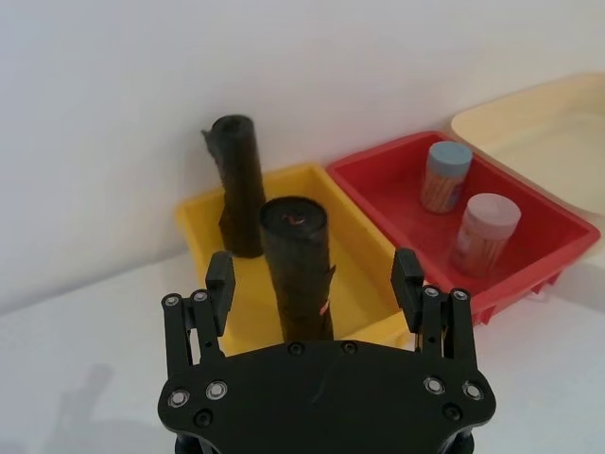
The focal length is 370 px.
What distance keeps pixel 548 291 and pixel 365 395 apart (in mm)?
408

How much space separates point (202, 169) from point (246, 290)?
140mm

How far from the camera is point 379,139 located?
1.631 ft

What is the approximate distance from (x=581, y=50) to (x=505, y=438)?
1.913 ft

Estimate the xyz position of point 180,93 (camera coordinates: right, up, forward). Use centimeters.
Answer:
(-11.1, 12.3, 33.9)

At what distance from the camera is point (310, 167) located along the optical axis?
46.2cm

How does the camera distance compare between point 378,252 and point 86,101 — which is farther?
point 378,252

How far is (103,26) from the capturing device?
28.3 centimetres

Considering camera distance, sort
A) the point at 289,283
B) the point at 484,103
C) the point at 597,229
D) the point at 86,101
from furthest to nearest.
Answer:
the point at 484,103 → the point at 597,229 → the point at 86,101 → the point at 289,283

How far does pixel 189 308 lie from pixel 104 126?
24.7 centimetres

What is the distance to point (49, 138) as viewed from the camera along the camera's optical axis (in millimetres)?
306

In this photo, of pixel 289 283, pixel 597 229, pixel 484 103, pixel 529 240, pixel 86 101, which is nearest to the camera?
pixel 289 283

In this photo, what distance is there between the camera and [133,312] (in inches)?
15.72

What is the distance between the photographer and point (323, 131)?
1.462 ft

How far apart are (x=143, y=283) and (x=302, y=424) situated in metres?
0.382

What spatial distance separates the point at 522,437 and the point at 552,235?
20.7 cm

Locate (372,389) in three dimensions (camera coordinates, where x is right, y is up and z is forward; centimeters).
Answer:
(2.0, -4.5, 10.3)

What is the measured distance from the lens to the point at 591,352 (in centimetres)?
36.6

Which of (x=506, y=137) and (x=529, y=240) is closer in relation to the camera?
(x=529, y=240)

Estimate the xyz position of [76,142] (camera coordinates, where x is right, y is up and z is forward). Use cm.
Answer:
(-19.4, 7.4, 31.8)

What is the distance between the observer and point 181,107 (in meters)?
0.346

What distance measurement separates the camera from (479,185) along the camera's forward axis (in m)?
0.459

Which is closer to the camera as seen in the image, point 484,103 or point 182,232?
point 182,232
